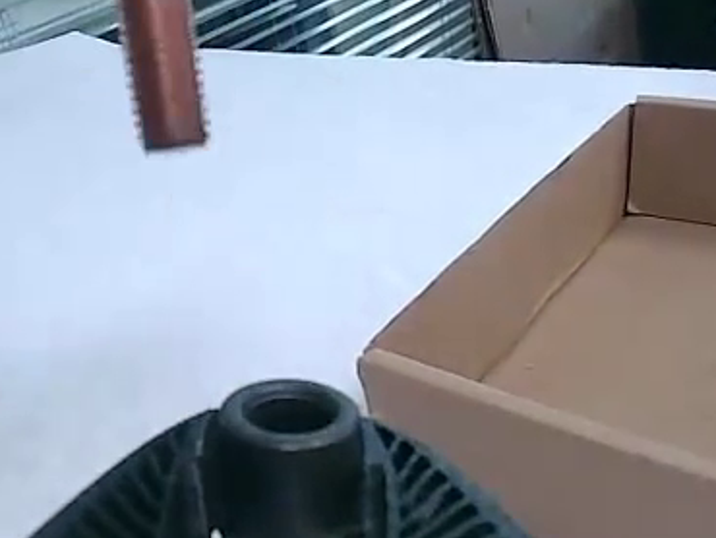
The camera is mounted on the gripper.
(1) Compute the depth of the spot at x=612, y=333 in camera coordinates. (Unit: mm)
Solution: The spot at x=612, y=333 is at a depth of 254 mm.
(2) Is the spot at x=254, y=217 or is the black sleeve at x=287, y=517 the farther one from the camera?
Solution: Of the spot at x=254, y=217 and the black sleeve at x=287, y=517, the camera is farther from the spot at x=254, y=217.
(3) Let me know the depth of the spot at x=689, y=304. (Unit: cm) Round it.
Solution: Along the camera's viewing axis, the spot at x=689, y=304 is 26 cm out.
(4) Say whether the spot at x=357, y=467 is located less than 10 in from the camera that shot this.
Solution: yes
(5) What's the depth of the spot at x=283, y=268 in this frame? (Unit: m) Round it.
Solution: From the lens, the spot at x=283, y=268 is about 0.33 m away.
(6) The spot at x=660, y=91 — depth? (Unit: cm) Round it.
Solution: Measured from the camera, the spot at x=660, y=91 is 41 cm away.
